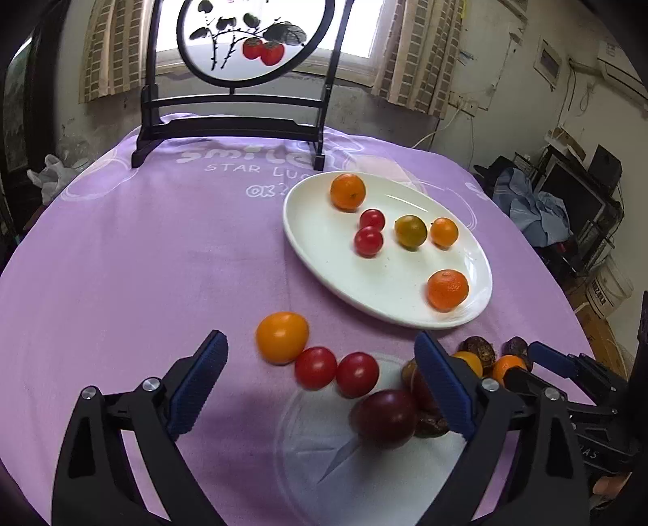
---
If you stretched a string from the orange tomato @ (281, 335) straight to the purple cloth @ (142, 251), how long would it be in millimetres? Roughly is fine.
Straight line: 176 mm.

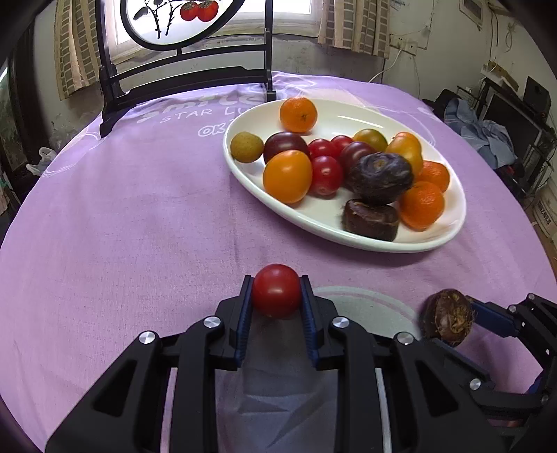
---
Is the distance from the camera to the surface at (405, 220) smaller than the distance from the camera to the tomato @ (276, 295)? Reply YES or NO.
NO

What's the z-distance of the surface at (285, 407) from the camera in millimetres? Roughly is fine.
About 86 mm from the camera.

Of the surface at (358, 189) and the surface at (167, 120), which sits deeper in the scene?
Probably the surface at (167, 120).

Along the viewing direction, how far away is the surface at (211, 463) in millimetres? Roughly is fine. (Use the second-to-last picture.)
The depth is 109 mm.

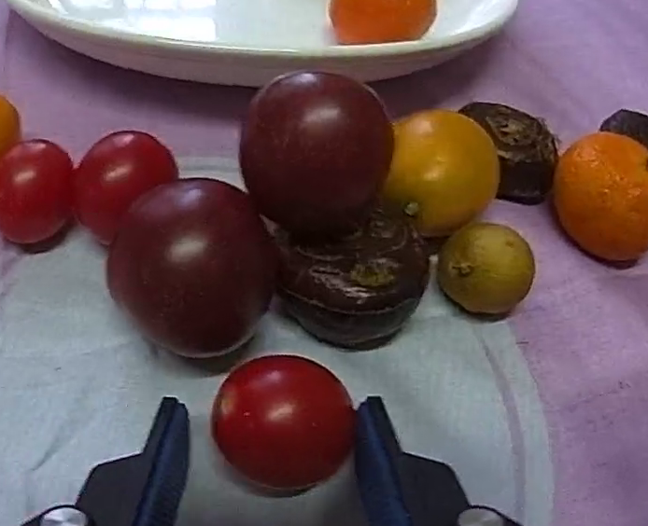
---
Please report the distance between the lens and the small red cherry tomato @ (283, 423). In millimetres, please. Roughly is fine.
Around 108 mm.

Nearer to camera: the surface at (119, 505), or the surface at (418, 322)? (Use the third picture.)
Going with the surface at (119, 505).

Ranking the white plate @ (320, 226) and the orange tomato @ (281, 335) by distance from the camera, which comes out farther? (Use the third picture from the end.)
The white plate.

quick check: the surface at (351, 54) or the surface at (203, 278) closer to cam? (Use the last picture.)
The surface at (203, 278) is closer.

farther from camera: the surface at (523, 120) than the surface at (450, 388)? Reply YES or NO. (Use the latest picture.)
YES

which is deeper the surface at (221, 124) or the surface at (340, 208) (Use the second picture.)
It's the surface at (221, 124).

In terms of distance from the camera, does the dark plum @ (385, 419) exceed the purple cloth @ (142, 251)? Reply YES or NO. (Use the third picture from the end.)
NO

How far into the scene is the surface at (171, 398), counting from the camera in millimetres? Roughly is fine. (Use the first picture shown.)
Approximately 63 mm.

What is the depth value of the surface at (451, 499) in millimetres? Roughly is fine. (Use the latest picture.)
Its depth is about 88 mm.

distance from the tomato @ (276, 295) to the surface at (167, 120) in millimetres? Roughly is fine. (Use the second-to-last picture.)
approx 320 mm

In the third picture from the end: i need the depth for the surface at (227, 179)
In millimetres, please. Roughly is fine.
321 mm or so.

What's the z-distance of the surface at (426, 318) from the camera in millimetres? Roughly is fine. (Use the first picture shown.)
It's 214 mm away.

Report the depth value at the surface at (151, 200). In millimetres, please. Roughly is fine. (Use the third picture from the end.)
The camera is 261 mm from the surface at (151, 200).

